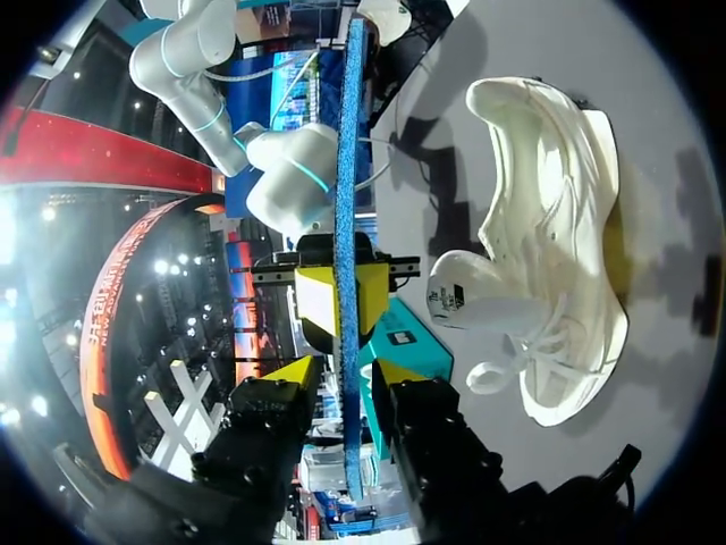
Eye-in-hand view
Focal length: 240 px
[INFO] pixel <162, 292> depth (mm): 4072
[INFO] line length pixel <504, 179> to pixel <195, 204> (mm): 6257
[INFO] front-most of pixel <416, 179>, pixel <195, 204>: pixel <416, 179>
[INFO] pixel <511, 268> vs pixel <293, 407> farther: pixel <511, 268>
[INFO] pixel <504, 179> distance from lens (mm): 150
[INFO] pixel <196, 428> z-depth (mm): 3543
